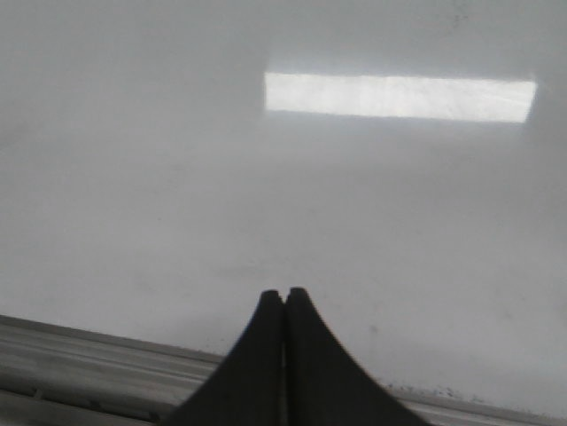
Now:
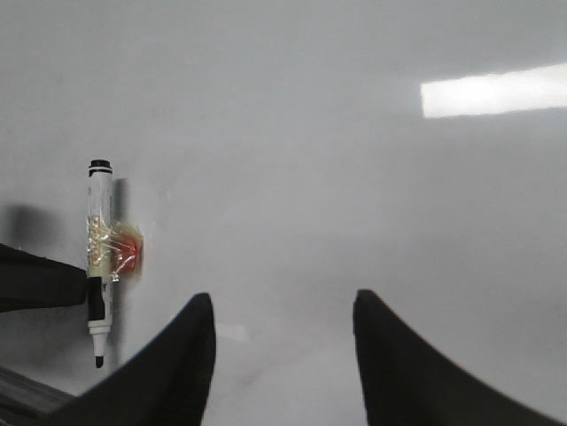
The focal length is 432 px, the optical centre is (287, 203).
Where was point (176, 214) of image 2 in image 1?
out of view
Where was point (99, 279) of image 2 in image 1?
out of view
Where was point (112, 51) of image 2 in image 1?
out of view
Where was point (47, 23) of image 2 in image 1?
out of view
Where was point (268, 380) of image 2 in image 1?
out of view
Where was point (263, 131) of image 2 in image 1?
out of view
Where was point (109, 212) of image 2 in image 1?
out of view
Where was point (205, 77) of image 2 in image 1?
out of view
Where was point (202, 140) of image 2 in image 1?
out of view
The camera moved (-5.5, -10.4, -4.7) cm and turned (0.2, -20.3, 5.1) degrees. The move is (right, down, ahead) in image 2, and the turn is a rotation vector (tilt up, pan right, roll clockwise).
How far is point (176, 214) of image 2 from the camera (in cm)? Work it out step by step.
Match in image 1: out of view, so can't triangulate
Depth by eye ≈ 31.2 cm
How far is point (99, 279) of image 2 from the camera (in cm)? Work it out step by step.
Match in image 1: out of view, so can't triangulate
Depth by eye ≈ 30.4 cm
